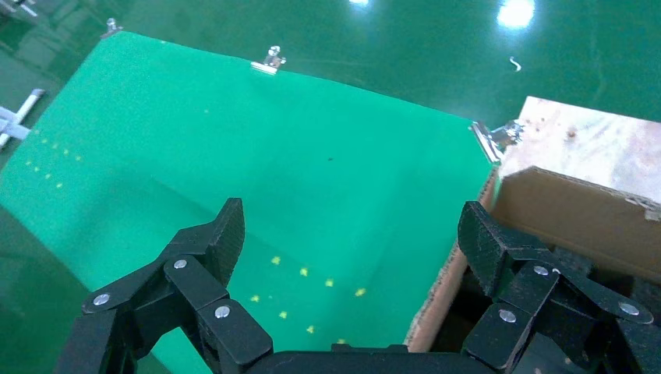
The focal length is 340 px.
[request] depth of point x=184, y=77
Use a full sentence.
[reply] The depth of point x=184, y=77 is 33.3 in.
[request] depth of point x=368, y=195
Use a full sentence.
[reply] The depth of point x=368, y=195 is 22.5 in.
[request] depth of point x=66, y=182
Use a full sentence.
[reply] The depth of point x=66, y=182 is 34.0 in.
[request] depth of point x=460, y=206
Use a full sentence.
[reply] The depth of point x=460, y=206 is 20.2 in.
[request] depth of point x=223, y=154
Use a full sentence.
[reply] The depth of point x=223, y=154 is 28.1 in.
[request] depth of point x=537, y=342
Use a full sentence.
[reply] The depth of point x=537, y=342 is 16.9 in.
